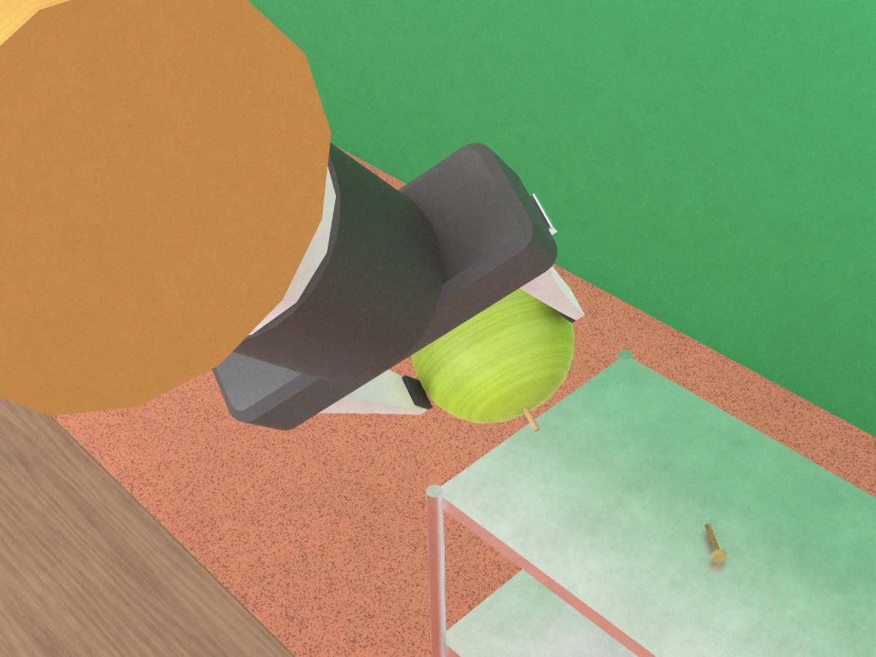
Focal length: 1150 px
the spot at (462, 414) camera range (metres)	0.47
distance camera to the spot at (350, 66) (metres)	2.99
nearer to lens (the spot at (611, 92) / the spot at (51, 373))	spot at (51, 373)
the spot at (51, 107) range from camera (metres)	0.18
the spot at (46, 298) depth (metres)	0.20
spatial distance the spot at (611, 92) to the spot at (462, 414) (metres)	2.01
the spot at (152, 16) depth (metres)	0.19
